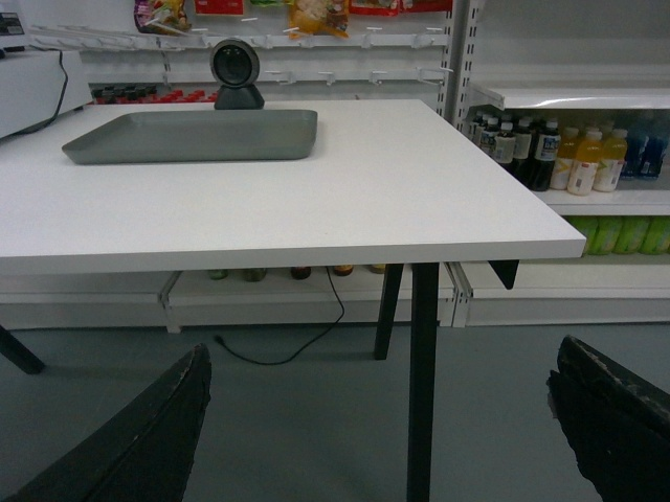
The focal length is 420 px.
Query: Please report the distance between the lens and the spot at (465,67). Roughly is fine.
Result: Estimated at 136cm.
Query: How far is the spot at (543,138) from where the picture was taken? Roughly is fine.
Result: The depth is 124cm.
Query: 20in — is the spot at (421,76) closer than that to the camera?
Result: No
